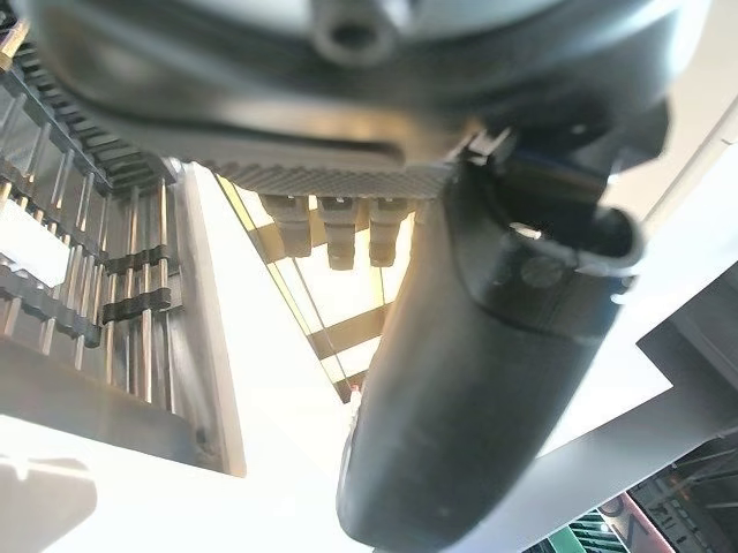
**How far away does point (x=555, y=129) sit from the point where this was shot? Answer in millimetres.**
52 mm, roughly.

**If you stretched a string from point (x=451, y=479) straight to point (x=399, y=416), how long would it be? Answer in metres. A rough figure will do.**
About 0.02 m.

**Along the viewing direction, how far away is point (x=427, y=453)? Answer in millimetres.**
Roughly 71 mm from the viewpoint.

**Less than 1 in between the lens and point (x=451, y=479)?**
No

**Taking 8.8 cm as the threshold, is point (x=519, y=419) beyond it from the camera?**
No

